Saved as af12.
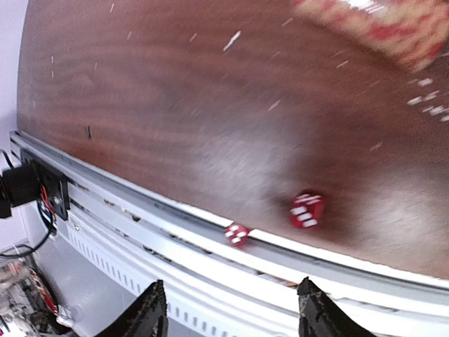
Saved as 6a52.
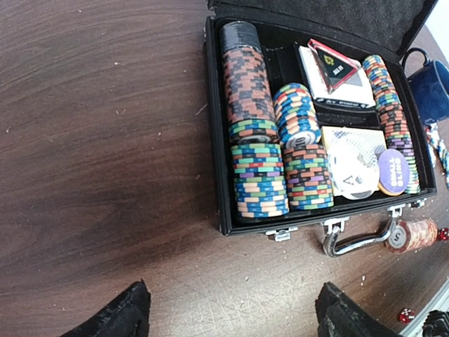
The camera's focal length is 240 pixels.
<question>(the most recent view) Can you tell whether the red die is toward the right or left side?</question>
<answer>Right.</answer>
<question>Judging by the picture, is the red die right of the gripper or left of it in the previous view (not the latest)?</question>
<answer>Right.</answer>
